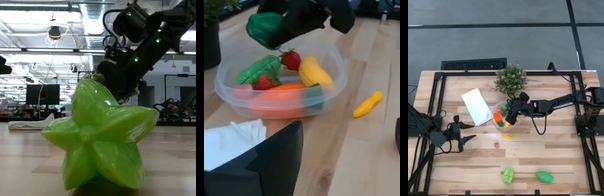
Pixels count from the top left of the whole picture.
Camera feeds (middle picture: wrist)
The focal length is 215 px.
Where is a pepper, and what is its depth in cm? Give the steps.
Pixel: (266, 29)
Opposite edges: (257, 42), (268, 12)
Apparent size = √((268 − 257)² + (42 − 12)²) = 32 px
Actual size ≈ 4.3 cm
Depth = focal length × actual size / apparent size = 215 × 4.3 / 32 = 28.9 cm
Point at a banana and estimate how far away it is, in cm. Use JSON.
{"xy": [315, 75], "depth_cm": 31.2}
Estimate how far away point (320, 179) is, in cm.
22.1
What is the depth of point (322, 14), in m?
0.29
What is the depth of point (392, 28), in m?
0.59
